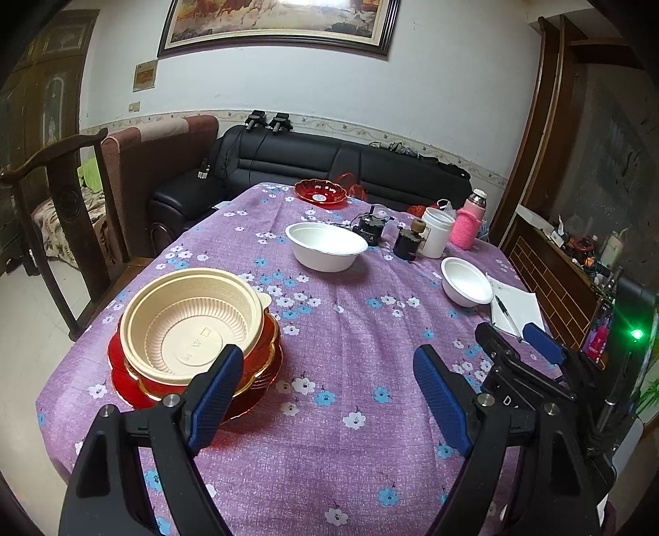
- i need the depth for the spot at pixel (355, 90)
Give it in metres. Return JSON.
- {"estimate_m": 1.393}
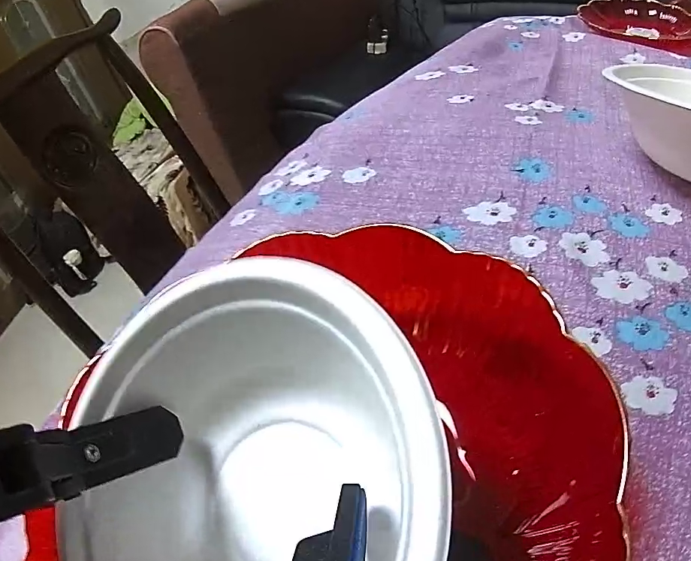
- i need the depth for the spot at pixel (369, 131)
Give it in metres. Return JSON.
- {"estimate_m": 0.338}
